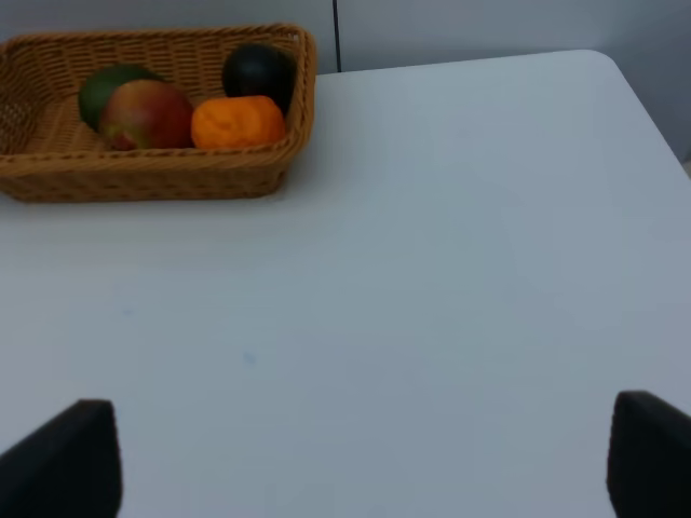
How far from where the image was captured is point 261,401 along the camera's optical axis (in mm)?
419

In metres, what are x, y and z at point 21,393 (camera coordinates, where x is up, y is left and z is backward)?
(-0.086, 0.214, -0.436)

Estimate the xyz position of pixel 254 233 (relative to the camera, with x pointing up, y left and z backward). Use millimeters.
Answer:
(24, 72, -523)

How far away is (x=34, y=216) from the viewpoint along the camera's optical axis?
0.553m

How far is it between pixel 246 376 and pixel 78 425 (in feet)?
1.093

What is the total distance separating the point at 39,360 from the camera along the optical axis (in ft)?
1.485

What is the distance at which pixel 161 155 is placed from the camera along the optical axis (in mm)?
488

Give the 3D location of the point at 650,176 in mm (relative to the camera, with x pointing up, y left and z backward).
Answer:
(71, -250, -535)

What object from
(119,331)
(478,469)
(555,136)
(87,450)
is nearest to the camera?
(87,450)

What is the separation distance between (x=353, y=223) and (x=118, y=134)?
0.194 m

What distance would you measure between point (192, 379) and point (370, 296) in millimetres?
137

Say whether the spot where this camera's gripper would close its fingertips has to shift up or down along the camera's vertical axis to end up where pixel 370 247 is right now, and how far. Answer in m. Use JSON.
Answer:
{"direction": "up", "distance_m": 0.043}

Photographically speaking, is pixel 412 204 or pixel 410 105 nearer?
pixel 412 204

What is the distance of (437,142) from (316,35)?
0.195m

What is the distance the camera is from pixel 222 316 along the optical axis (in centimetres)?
46.8

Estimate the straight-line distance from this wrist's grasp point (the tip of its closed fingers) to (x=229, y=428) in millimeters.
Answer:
307

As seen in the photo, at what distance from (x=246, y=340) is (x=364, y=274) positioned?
0.328 ft

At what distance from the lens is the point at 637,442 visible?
0.108 m

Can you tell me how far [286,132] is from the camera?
1.773 feet

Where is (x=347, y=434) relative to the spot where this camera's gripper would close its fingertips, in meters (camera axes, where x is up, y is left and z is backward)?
(-0.074, 0.002, -0.280)

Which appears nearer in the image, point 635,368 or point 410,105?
point 635,368

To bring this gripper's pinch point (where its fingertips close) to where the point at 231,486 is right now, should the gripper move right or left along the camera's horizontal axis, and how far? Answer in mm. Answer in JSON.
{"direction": "left", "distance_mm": 70}

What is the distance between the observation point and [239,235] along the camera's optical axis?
0.522 m

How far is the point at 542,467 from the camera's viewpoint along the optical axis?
1.241 ft

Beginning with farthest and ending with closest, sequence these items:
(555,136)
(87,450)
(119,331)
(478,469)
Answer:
1. (555,136)
2. (119,331)
3. (478,469)
4. (87,450)

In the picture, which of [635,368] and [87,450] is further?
[635,368]

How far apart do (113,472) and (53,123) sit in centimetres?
60.2
